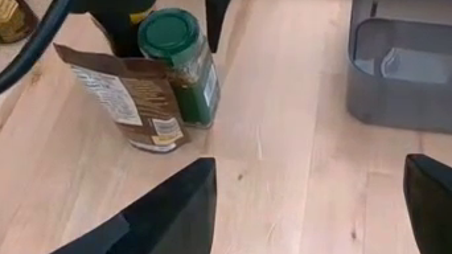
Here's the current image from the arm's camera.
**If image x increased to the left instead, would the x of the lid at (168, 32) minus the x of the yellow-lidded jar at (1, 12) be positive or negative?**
negative

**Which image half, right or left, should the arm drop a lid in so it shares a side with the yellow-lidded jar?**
left

